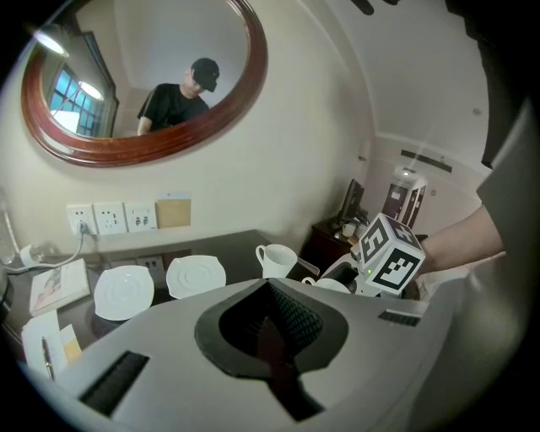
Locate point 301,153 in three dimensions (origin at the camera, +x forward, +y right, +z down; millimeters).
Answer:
(661, 195, -342)

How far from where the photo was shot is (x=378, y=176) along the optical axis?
2.672 m

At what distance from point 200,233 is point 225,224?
0.105 m

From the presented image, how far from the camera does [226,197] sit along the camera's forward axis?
461 millimetres

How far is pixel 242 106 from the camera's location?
347mm

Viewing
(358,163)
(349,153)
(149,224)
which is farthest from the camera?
(358,163)

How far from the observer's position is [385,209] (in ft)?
9.395

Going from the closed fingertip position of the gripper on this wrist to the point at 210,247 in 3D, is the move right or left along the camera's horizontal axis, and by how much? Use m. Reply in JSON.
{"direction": "left", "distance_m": 0.199}

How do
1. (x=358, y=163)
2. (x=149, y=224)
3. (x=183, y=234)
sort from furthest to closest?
(x=358, y=163)
(x=183, y=234)
(x=149, y=224)

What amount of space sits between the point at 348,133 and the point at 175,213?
1557 mm

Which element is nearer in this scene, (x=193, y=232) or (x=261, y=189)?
(x=193, y=232)

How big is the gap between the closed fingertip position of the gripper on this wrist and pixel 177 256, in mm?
352

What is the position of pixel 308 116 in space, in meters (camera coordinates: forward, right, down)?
(0.585, 0.230, -0.543)

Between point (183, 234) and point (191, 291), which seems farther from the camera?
point (183, 234)

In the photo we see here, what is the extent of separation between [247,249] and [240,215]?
0.154m

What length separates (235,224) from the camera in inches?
21.13

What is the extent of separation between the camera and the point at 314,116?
62.1 cm

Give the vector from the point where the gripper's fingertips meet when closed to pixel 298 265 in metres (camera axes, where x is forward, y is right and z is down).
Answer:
(0.310, 0.102, 0.126)

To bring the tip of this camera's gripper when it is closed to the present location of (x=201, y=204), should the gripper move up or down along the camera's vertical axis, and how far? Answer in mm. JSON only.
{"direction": "up", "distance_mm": 85}

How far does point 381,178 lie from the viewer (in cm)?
264.9

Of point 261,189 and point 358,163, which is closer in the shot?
point 261,189

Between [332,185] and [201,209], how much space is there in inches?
46.87

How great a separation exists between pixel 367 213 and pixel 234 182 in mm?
3043

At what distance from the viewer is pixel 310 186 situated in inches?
33.52

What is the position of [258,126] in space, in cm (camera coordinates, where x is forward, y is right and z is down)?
(43.2, -3.1, -33.8)

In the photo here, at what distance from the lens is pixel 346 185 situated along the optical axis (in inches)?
60.46

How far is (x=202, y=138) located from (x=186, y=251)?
1.127 ft
